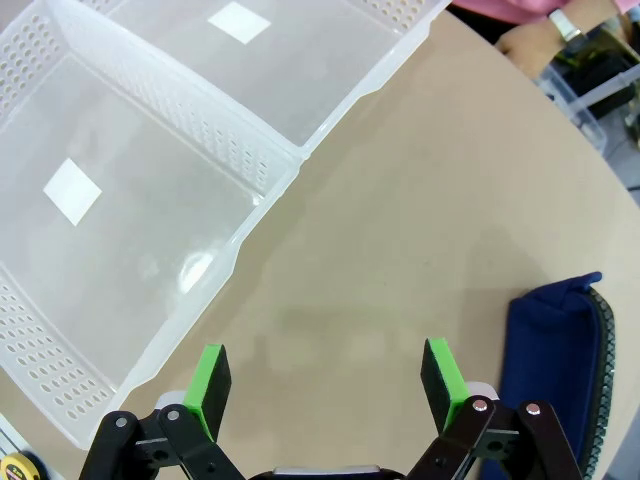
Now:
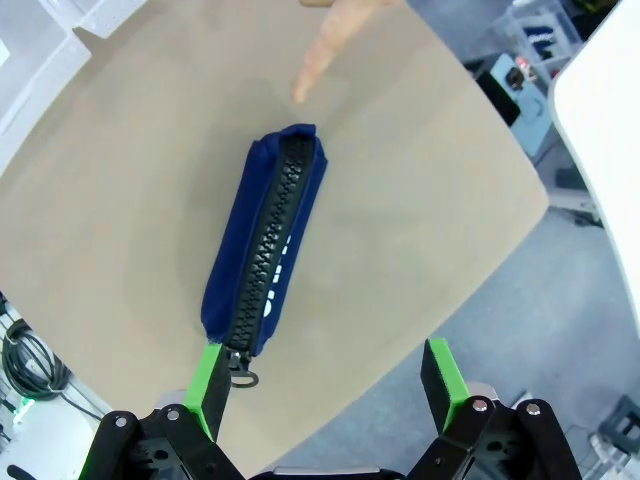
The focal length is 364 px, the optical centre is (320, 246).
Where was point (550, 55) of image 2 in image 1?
hidden
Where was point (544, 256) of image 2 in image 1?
hidden
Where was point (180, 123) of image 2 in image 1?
[429, 292]
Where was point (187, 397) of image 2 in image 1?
on the gripper
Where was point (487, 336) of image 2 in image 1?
hidden
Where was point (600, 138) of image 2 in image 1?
out of view
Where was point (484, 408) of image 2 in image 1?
on the gripper
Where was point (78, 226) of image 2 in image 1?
[297, 452]
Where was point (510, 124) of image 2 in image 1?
hidden
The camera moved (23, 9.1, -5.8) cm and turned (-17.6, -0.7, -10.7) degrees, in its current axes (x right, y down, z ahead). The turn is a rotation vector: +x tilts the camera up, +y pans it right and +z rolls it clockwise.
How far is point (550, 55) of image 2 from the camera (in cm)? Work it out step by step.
In image 1: hidden, so can't triangulate
Depth ~ 122.9 cm
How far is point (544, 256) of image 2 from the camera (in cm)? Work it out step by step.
In image 1: hidden, so can't triangulate
Depth ~ 142.9 cm
